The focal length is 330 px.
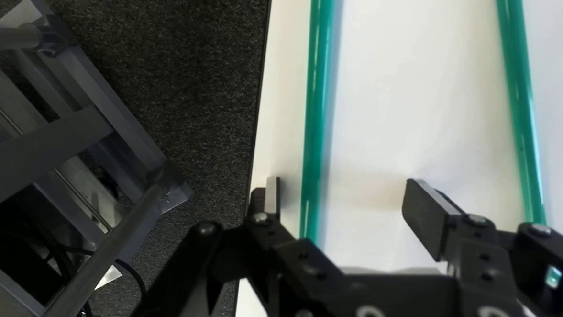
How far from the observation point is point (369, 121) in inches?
5.96

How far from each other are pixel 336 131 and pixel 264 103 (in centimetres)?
3.6

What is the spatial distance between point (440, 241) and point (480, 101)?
7.0 centimetres

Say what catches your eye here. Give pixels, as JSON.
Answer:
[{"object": "hanger", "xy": [315, 127]}]

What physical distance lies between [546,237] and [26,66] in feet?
3.302

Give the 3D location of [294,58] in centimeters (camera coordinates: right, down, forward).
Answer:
(0.6, -4.2, 13.8)

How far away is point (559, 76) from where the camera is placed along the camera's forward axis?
0.145 meters

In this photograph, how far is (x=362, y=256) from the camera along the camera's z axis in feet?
0.574

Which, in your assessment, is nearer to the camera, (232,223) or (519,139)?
(519,139)

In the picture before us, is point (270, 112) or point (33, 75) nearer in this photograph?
point (270, 112)

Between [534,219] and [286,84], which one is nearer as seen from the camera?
[286,84]

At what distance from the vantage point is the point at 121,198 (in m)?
0.942

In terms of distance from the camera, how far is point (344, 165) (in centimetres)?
15.7

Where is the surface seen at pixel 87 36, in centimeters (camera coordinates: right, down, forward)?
(-49.1, -30.9, 82.2)

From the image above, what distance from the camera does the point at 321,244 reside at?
0.565ft

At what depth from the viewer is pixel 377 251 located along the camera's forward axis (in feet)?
0.570

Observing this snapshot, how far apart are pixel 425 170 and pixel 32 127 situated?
2.986 feet

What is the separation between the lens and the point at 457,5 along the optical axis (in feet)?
0.447
